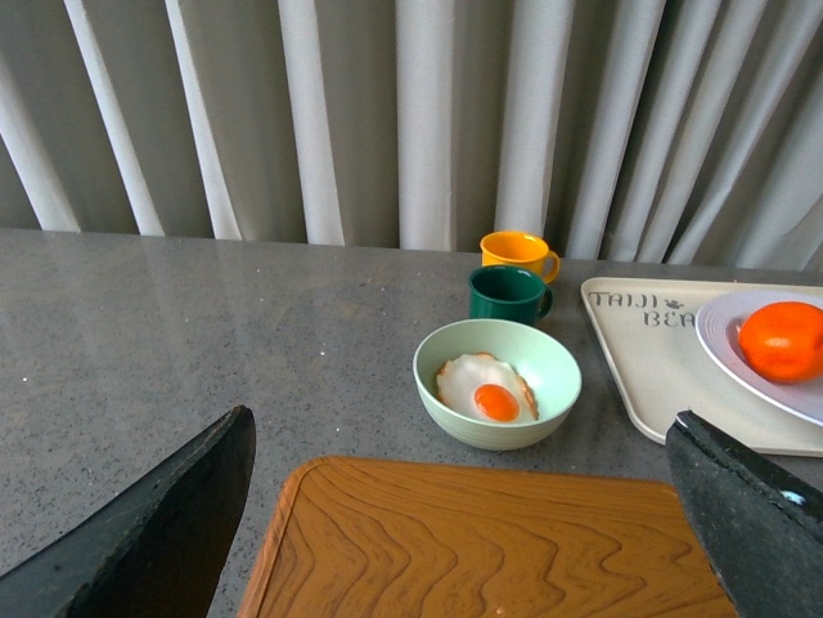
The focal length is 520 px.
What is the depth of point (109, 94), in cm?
61.1
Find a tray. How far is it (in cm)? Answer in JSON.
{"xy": [664, 372], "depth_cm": 48.7}
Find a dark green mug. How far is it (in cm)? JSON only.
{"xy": [507, 290], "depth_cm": 53.0}
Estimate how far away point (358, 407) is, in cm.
44.4
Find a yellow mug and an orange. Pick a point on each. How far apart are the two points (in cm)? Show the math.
Yellow mug: pixel (509, 247), depth ≈ 61.4 cm
Orange: pixel (781, 335), depth ≈ 45.2 cm
Gap across the image ≈ 23.3 cm
Depth gap = 61.4 − 45.2 = 16.2 cm
Distance = √(gap across the image² + depth gap²) = √(23.3² + 16.2²) = 28.4 cm
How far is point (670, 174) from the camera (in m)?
0.620
